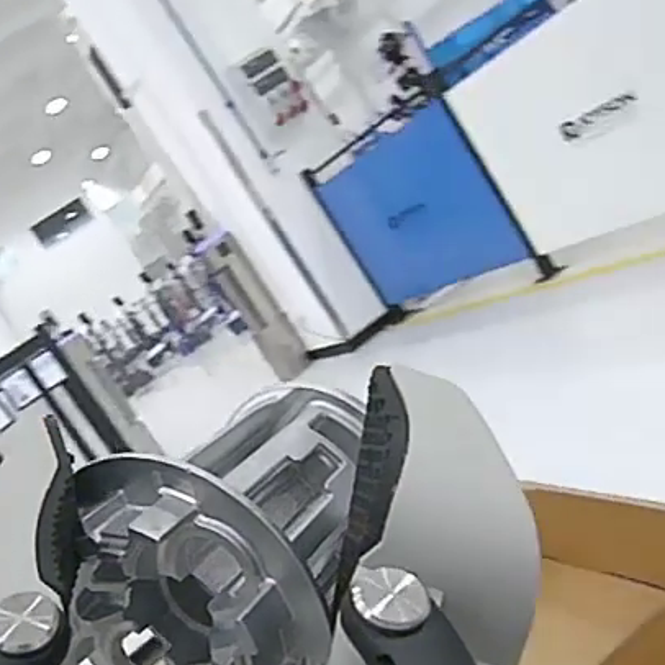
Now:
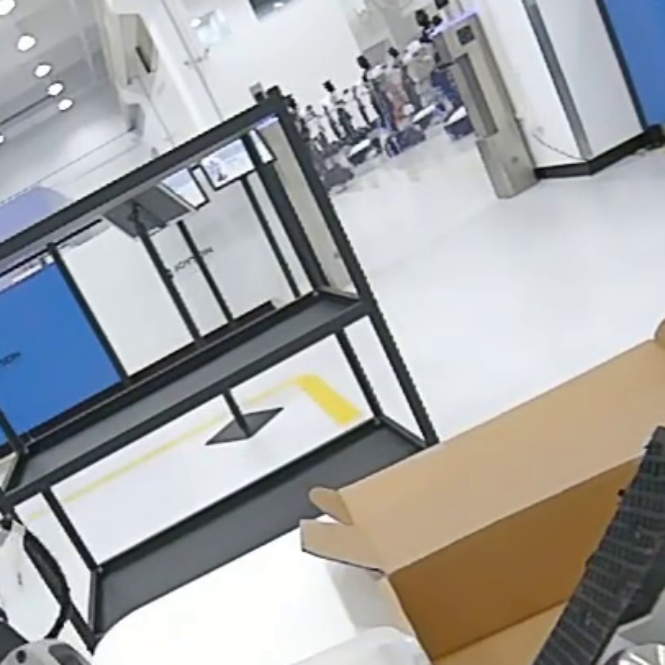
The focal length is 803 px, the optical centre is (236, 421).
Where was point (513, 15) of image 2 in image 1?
[259, 230]
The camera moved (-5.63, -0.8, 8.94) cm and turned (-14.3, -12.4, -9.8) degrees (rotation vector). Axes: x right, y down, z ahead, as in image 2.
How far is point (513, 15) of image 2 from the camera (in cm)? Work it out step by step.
In image 1: (259, 230)
Lens distortion: too large to triangulate
Depth by eye ≈ 395.4 cm
